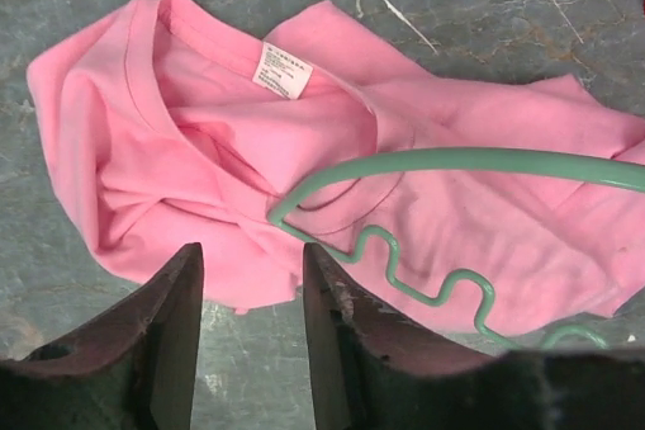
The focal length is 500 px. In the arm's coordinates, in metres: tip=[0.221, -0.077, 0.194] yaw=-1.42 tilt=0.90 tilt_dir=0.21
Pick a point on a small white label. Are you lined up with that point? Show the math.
Small white label: at (283, 74)
Going straight down, the gripper lands at: (272, 230)
Offset right in the picture ~ 0.006 m
Offset up in the picture ~ 0.087 m
Picture right, in the arm's axes = (cos(yaw), sin(yaw)) = (cos(-1.42), sin(-1.42)) = (0.150, -0.989)
Picture up, in the arm's axes = (-sin(yaw), cos(yaw)) = (0.989, 0.150)
Move = offset right * picture right + offset up * picture up = 0.006 * (0.150, -0.989) + 0.087 * (0.989, 0.150) = (0.087, 0.007) m
Target = tip + move = (0.221, -0.077) + (0.087, 0.007) = (0.308, -0.070) m
Length of the move = sqrt(0.087**2 + 0.007**2) = 0.087 m
Lined up (within 0.02 m)? 0.087 >= 0.02, so no
